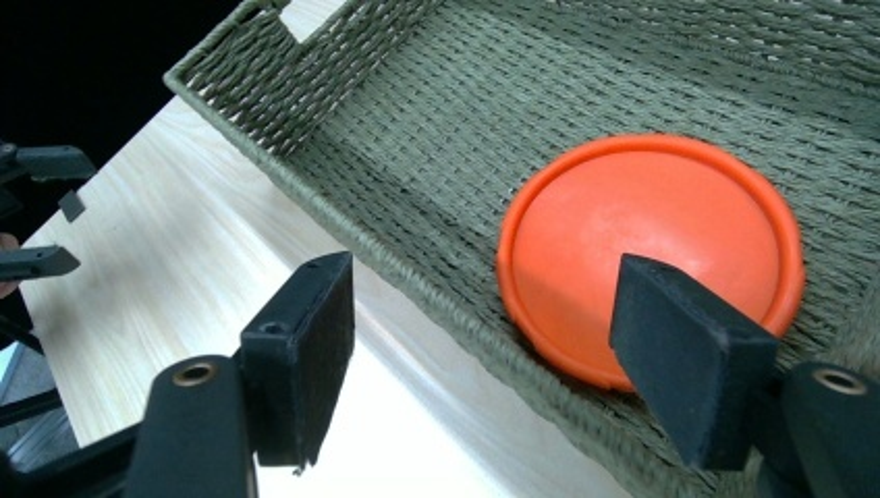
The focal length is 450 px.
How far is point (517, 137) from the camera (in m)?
0.320
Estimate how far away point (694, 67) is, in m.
0.295
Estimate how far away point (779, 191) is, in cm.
24.5
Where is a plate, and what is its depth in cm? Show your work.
Position in the image: (642, 235)
Edge pixels: (504, 306), (785, 202)
Size in pixels = √((785 - 504)² + (306 - 202)²) = 300 px
Real size ≈ 14.8 cm
Depth = focal length × real size / size in pixels = 450 × 14.8 / 300 = 22.2 cm
